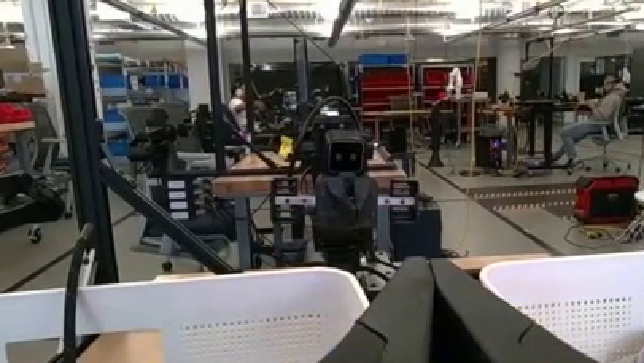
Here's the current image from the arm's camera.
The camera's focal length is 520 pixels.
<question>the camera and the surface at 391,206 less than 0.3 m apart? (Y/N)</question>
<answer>N</answer>
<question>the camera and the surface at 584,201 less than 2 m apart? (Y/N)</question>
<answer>N</answer>
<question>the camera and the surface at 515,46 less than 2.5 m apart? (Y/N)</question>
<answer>N</answer>
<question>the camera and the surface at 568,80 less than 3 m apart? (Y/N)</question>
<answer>N</answer>
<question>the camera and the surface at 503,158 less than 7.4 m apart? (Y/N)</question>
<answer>Y</answer>
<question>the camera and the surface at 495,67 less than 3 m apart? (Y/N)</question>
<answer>N</answer>
